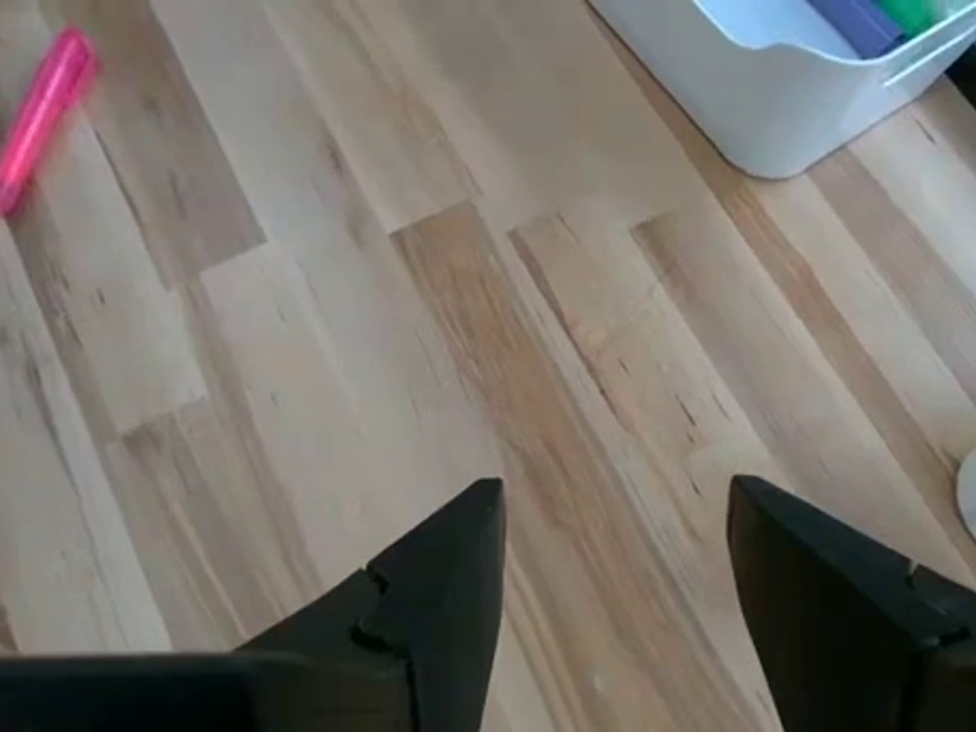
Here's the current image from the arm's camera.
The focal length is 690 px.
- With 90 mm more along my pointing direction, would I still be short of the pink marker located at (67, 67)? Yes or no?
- yes
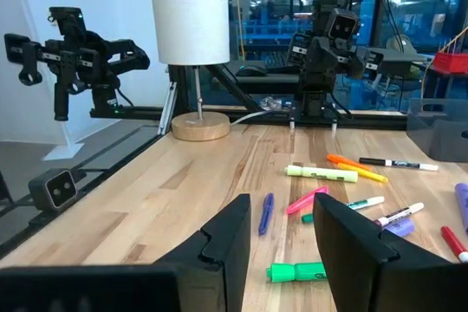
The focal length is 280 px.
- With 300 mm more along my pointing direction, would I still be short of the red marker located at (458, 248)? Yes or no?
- no
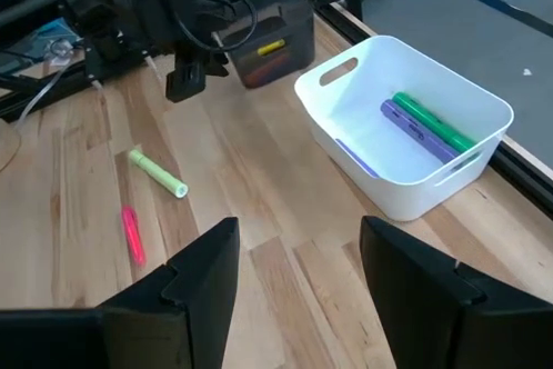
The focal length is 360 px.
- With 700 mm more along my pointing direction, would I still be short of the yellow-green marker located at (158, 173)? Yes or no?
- no
